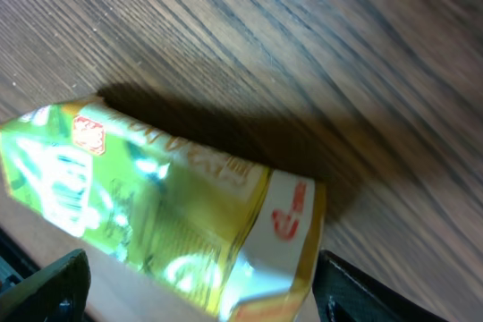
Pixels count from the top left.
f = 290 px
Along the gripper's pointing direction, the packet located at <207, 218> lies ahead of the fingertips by 0.005m.
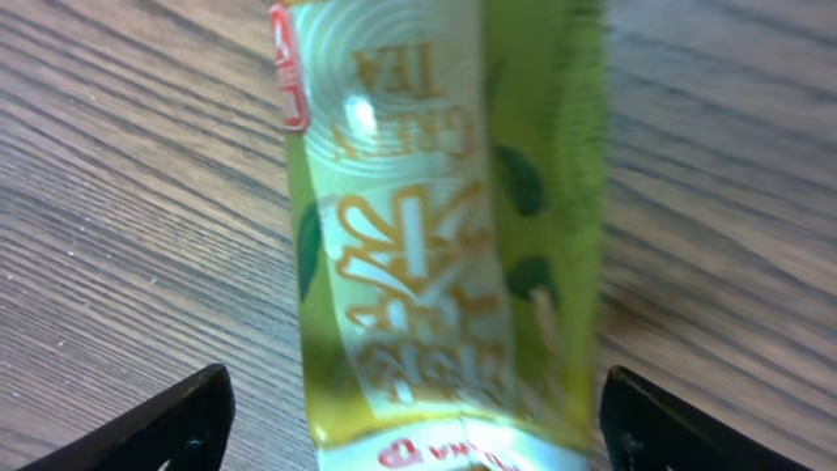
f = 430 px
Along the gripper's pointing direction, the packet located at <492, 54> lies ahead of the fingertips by 0.020m.
